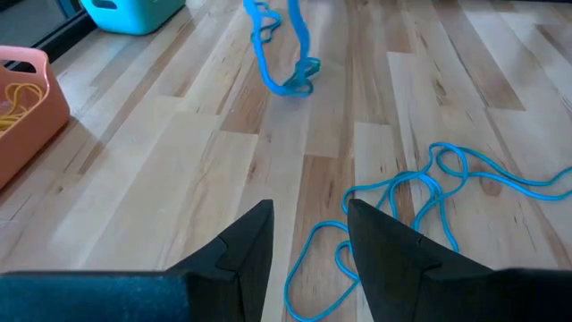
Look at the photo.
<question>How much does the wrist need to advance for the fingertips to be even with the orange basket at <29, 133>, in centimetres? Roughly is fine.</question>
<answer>13cm.</answer>
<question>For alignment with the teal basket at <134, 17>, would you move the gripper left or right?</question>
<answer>Left.</answer>
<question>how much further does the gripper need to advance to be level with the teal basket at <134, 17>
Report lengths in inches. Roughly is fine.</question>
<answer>12in.</answer>
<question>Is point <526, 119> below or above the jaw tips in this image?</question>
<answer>Above.</answer>
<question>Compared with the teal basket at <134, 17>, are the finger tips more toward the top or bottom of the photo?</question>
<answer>Bottom.</answer>
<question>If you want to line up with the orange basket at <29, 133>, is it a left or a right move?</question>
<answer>Left.</answer>
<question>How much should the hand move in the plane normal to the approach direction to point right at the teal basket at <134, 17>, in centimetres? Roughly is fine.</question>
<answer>Left: 21cm; up: 11cm.</answer>
